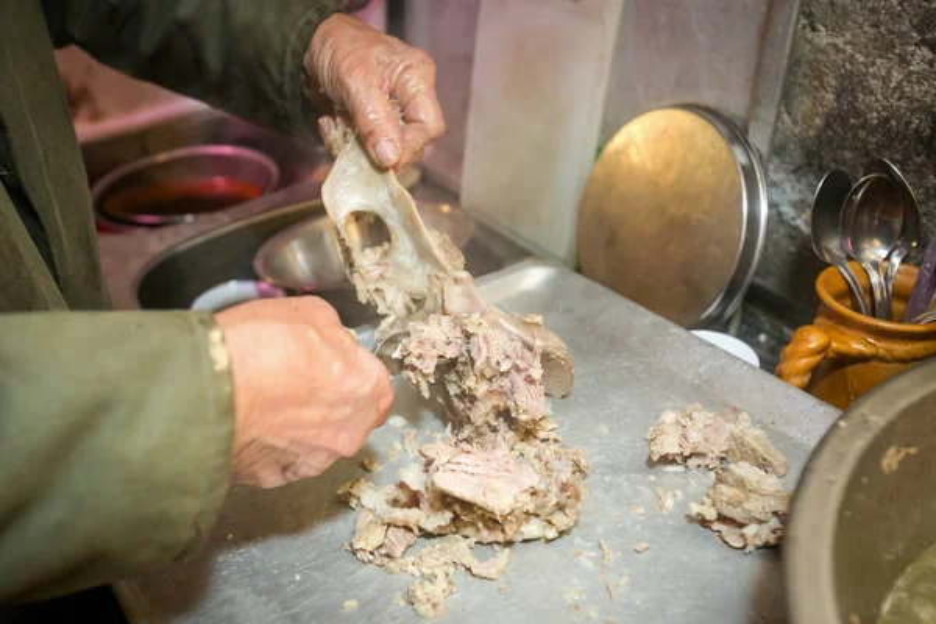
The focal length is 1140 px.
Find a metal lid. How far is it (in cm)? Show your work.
Location: (676, 216)
Edge pixels: (674, 322), (677, 106)
Apparent span = √((677 − 674)² + (322 − 106)²) = 216 px
True span ≈ 21.4 cm
Depth = focal length × true span ÷ apparent span = 1140 × 21.4 ÷ 216 = 112.9 cm
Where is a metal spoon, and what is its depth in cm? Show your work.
Location: (908, 220)
Edge pixels: (889, 161), (893, 300)
Apparent span = √((893 − 889)² + (300 − 161)²) = 139 px
True span ≈ 11.7 cm
Depth = focal length × true span ÷ apparent span = 1140 × 11.7 ÷ 139 = 96.0 cm
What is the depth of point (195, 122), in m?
1.676
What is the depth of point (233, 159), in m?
1.647
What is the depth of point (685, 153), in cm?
111.3
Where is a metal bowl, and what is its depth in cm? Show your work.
Location: (323, 256)
Edge pixels: (255, 270), (468, 217)
Apparent span = √((468 − 255)² + (270 − 217)²) = 219 px
True span ≈ 26.0 cm
Depth = focal length × true span ÷ apparent span = 1140 × 26.0 ÷ 219 = 135.3 cm
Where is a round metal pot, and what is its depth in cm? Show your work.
Location: (183, 184)
Edge pixels: (94, 202), (276, 167)
Apparent span = √((276 − 94)² + (202 − 167)²) = 185 px
True span ≈ 26.1 cm
Depth = focal length × true span ÷ apparent span = 1140 × 26.1 ÷ 185 = 160.8 cm
